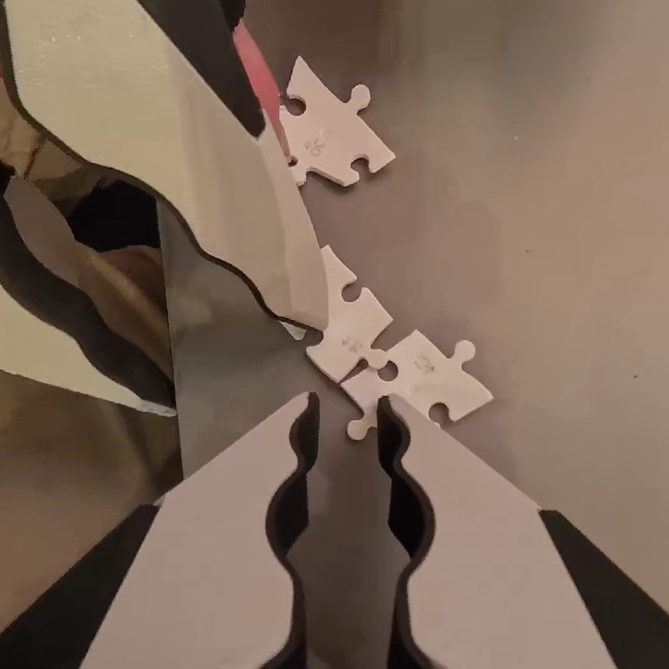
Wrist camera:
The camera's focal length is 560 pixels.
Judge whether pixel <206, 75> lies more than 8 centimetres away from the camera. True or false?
True
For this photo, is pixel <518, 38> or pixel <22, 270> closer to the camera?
Pixel <22, 270>
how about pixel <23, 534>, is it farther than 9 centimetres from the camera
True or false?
True
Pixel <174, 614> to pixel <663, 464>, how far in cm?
13.4 centimetres
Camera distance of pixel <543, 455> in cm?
14.9 centimetres
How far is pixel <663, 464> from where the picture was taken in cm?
14.5 centimetres
